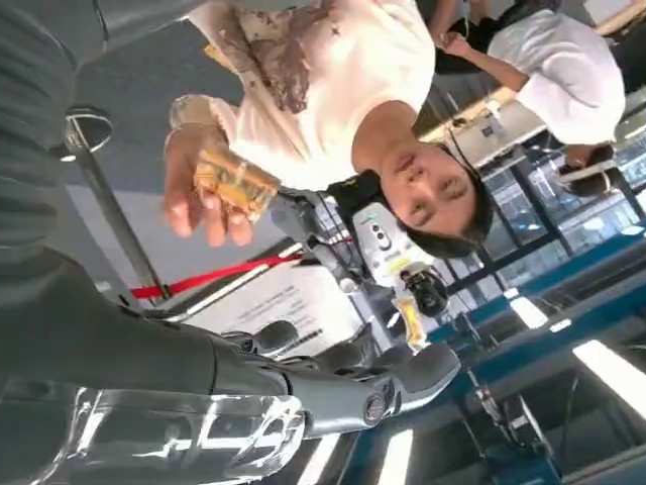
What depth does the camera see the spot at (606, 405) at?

Roughly 9.9 feet.

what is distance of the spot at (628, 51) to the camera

About 8.0 feet.

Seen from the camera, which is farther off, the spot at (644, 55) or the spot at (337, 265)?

It's the spot at (644, 55).

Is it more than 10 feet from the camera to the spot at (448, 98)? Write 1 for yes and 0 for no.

0

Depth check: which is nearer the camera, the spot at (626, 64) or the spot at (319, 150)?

Closer: the spot at (319, 150)

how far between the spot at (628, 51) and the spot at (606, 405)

I get 7.9 feet.

